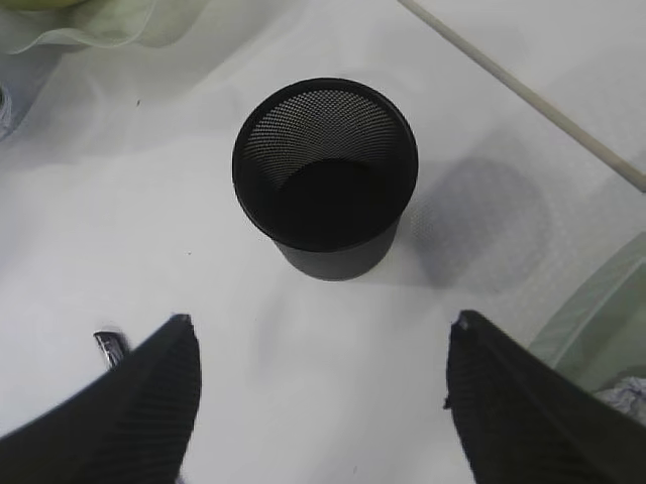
**From where the camera sits, does pixel (121,216) lie nearer than pixel (491,447)?
(A) Yes
(B) No**
B

**Find the distance between pixel (514,450) and the camera.
(A) 3.9 centimetres
(B) 8.4 centimetres**
B

**I'd like the distance from the camera to pixel (346,291).
(A) 59.1 centimetres
(B) 30.7 centimetres**
B

